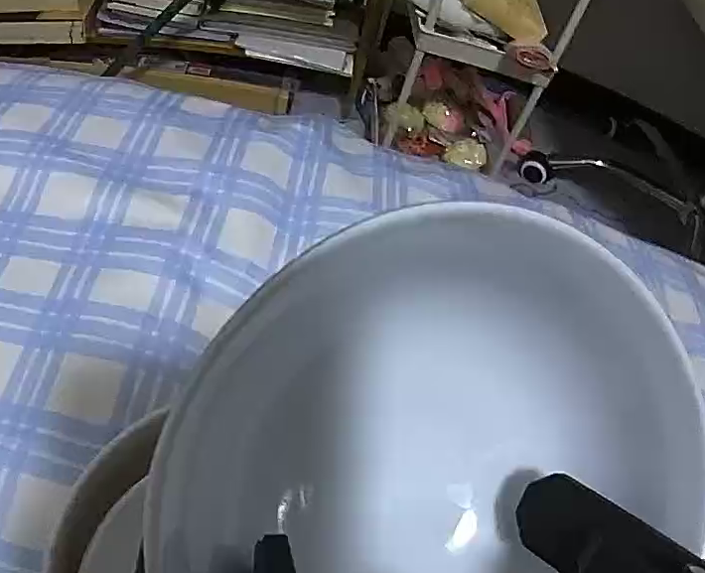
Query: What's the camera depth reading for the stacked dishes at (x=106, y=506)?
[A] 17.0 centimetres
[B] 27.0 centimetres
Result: A
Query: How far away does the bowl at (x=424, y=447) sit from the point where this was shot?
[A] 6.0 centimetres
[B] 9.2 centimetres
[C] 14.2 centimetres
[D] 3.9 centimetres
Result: C
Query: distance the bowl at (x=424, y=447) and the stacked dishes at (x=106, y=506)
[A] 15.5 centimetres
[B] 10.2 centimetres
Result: B
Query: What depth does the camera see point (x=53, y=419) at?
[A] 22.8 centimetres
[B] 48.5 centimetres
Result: A
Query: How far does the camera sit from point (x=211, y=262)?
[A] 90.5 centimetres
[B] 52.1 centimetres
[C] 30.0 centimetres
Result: C
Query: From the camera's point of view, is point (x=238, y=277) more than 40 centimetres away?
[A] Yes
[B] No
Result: B
